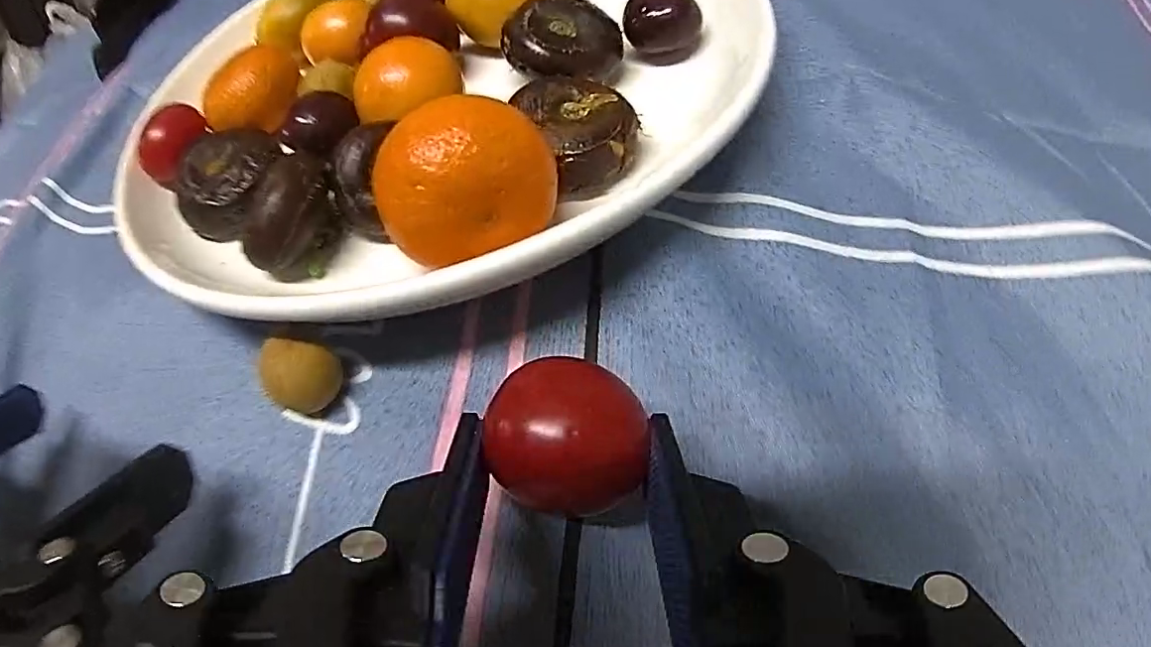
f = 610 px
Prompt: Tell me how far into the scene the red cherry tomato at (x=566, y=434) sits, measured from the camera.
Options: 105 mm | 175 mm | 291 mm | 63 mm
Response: 105 mm

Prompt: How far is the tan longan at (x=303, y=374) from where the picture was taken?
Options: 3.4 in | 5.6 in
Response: 5.6 in

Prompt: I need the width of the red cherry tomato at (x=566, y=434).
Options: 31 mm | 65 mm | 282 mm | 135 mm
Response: 31 mm

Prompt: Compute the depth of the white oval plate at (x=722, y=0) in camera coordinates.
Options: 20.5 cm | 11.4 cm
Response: 20.5 cm

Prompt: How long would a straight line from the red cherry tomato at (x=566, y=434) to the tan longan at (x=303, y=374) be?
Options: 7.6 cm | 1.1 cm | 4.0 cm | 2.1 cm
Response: 7.6 cm

